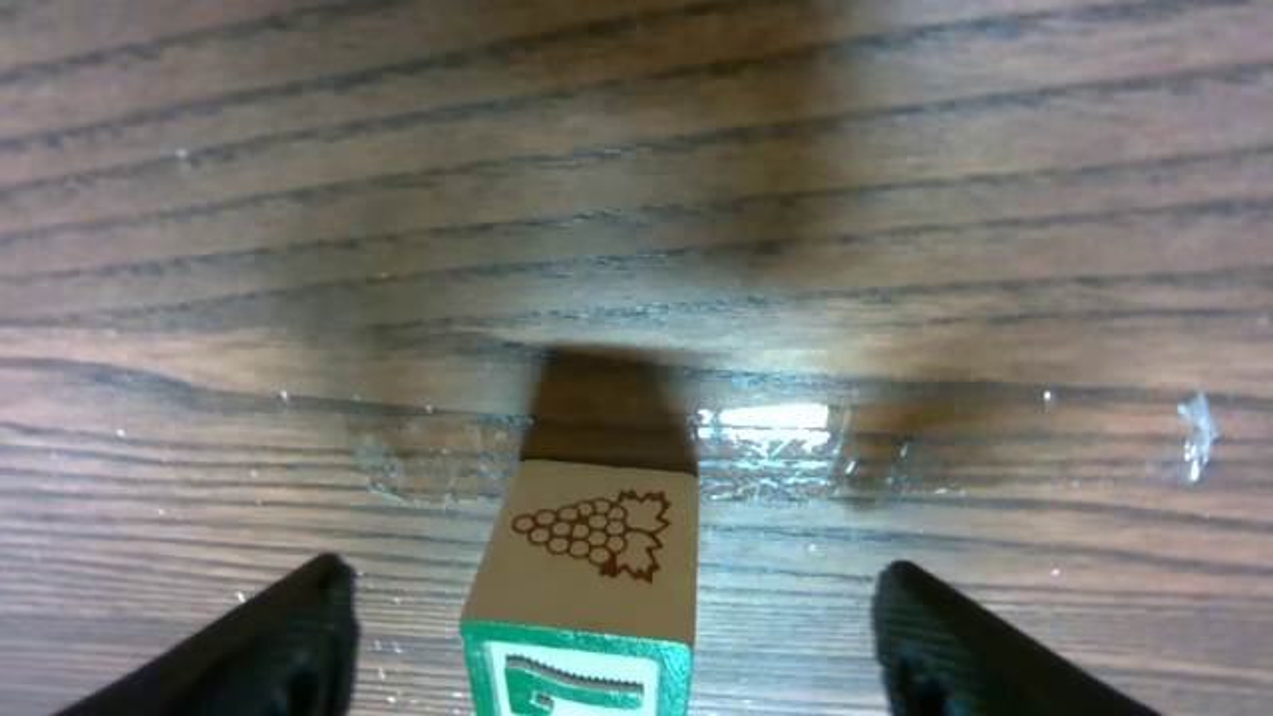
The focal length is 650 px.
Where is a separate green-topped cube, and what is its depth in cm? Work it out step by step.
Location: (577, 627)
Endpoints: (472, 588), (695, 588)
Span in pixels = 695 - 472 = 223 px
True span ≈ 2.9 cm
Depth = focal length · true span / span in pixels = 650 · 2.9 / 223 = 8.5 cm
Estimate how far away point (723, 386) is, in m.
0.10
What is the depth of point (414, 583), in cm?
12.5
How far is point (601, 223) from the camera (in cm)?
8.4
